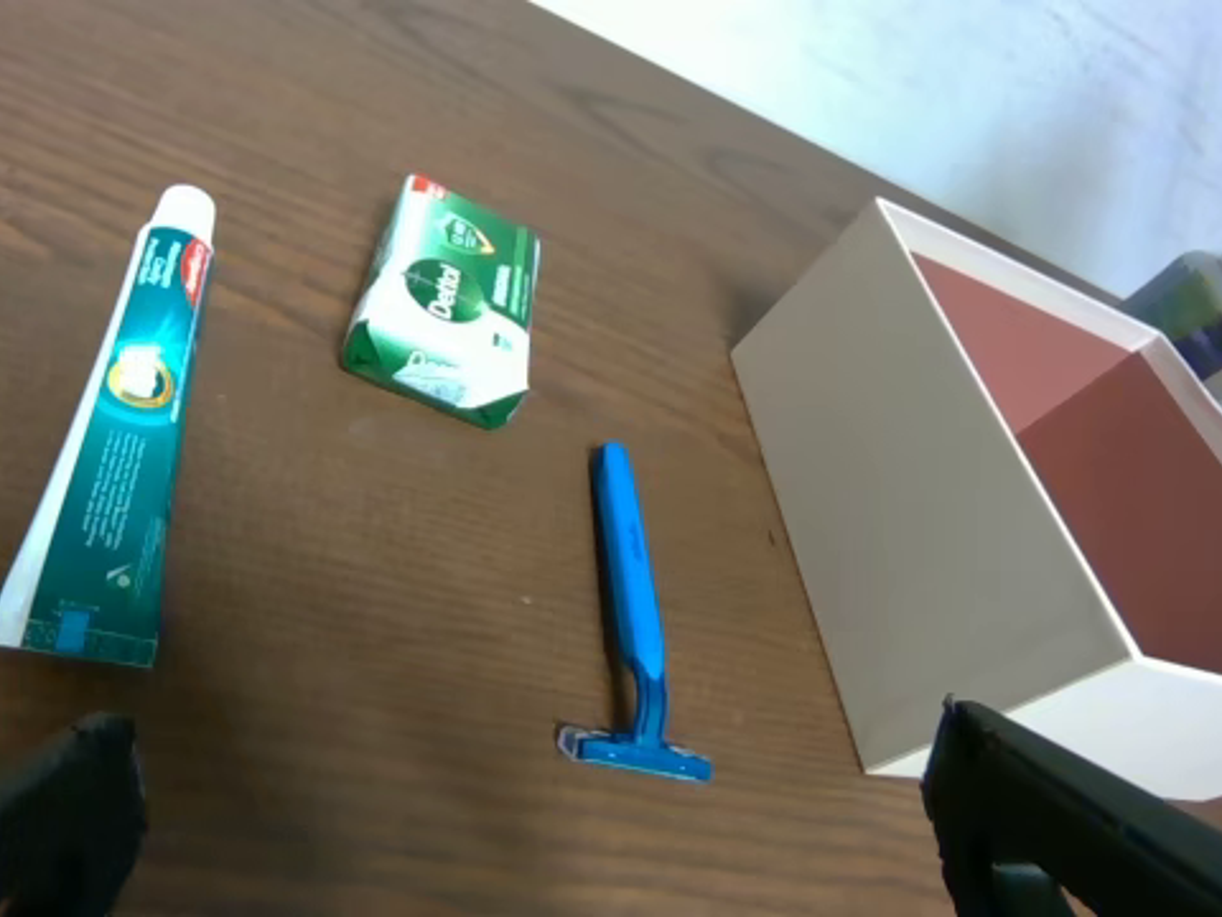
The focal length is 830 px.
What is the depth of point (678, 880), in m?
0.214
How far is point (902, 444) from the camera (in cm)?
27.5
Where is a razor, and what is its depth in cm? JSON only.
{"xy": [632, 750], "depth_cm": 21.7}
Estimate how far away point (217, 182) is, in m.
0.290
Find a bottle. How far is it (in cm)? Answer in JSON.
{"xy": [1210, 301], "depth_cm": 49.4}
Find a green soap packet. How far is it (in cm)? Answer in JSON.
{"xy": [436, 345], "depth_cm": 25.4}
